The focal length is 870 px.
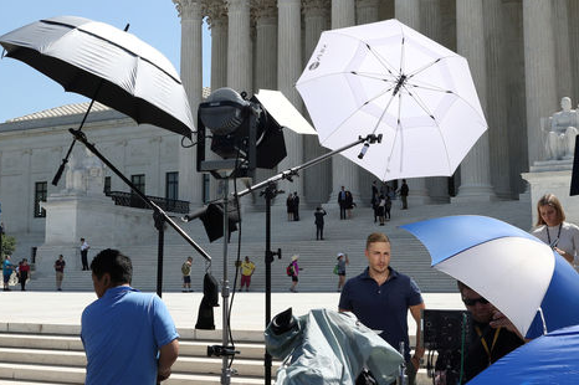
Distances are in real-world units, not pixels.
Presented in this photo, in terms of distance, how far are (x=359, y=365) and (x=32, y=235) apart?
194 feet

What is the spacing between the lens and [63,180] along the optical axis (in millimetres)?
38638

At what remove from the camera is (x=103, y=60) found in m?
5.83

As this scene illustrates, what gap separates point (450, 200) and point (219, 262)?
13.3 m

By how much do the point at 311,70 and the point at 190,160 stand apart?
35.6m

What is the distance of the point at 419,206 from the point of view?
37.6 m

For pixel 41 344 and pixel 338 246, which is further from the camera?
pixel 338 246

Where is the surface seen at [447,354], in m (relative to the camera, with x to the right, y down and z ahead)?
(1.03, 1.05, 5.83)

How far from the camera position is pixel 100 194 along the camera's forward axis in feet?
124

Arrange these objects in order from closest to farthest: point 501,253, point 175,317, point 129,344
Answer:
point 501,253 < point 129,344 < point 175,317

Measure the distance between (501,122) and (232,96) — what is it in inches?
1436

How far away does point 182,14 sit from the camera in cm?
4507

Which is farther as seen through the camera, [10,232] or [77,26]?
[10,232]

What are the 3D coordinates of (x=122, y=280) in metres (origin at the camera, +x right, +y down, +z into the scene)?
(-1.04, 0.55, 5.38)

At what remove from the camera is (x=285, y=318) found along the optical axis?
17.2 feet

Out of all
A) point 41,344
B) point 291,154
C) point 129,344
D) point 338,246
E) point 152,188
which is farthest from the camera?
point 152,188

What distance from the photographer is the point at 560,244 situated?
817 centimetres

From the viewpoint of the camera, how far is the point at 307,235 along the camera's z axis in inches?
1407

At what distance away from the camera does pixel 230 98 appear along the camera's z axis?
6.12m

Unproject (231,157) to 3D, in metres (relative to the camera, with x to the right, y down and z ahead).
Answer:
(-0.42, -0.26, 6.31)

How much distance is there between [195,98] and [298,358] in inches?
1554

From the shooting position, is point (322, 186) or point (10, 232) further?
point (10, 232)

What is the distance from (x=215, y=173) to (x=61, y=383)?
4.99 m
